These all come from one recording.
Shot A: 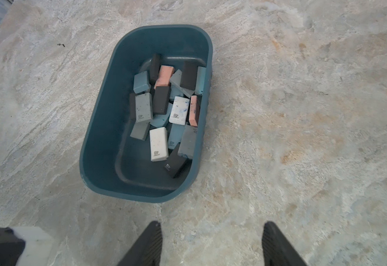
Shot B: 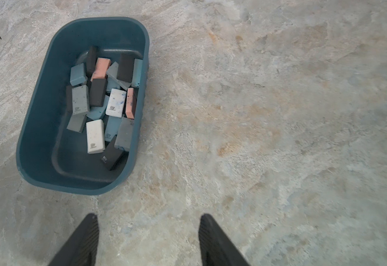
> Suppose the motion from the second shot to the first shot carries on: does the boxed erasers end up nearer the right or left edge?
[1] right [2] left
[1]
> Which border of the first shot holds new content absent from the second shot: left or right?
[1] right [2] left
[2]
